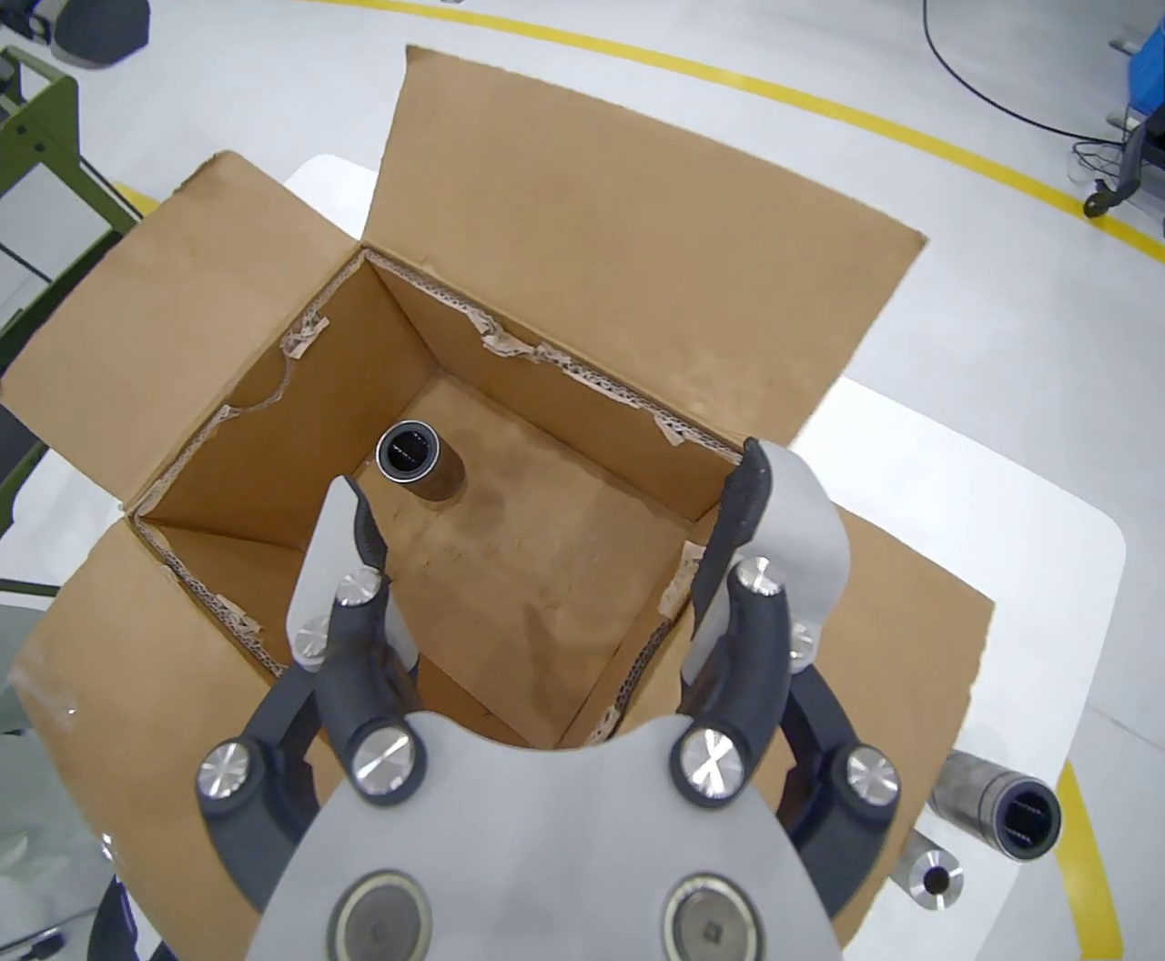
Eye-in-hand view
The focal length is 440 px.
with the box at (592, 291) as reference, is the cylinder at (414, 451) up or down in the image
Answer:
down
Could you check if the cylinder is to the left or right of the box at (592, 291) in this image?
Answer:
left
Quick one: the cylinder narrower than 2 cm? Yes or no?
Answer:
no
Is the cylinder farther from the camera than the box at (592, 291)? Answer farther if so, closer if not.
Answer:
farther
